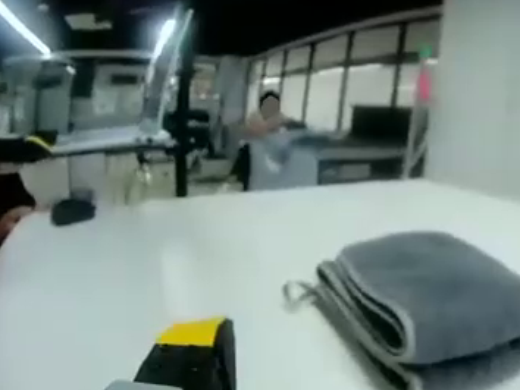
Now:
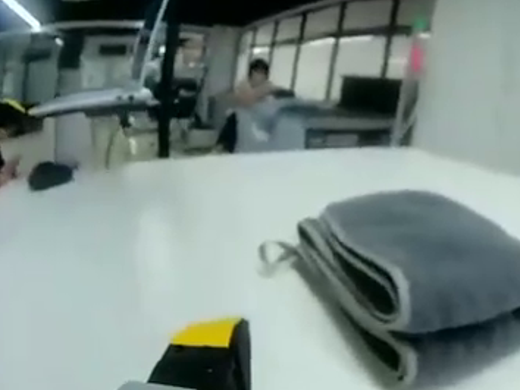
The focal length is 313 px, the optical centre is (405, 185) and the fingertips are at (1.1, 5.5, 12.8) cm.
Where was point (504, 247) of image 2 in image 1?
[504, 283]
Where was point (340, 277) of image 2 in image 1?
[355, 315]
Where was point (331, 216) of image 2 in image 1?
[346, 259]
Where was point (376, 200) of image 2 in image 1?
[388, 242]
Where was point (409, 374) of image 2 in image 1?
out of view
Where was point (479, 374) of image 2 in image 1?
out of view
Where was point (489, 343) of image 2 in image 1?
[488, 371]
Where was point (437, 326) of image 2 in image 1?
[440, 357]
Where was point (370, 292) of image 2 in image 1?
[382, 329]
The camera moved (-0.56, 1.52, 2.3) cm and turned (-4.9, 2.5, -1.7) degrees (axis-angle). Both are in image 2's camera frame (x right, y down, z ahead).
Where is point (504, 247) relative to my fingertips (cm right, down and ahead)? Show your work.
Match in image 1: (504, 283)
Lens distortion: too large to triangulate
Estimated depth ≈ 21.6 cm
Right of the camera ≈ 7.2 cm
Down from the camera ≈ 4.5 cm
Offset = (right, down, depth) - fingertips = (7.2, 4.5, 21.6) - (1.1, 5.5, 12.8) = (6.1, -1.0, 8.8) cm
Between the fingers? no
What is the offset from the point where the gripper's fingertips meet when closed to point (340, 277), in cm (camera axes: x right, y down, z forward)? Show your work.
Match in image 1: (355, 315)
Lens distortion: small
Corrected for the turn = (355, 315) rotated by (4.9, -2.5, 1.7) degrees = (339, 284)
Shift in y = 284 - 277 = 7 px, too small to triangulate
Estimated depth ≈ 19.5 cm
Right of the camera ≈ -4.3 cm
Down from the camera ≈ 6.1 cm
Offset = (right, down, depth) - fingertips = (-4.3, 6.1, 19.5) - (1.1, 5.5, 12.8) = (-5.4, 0.6, 6.7) cm
Between the fingers? no
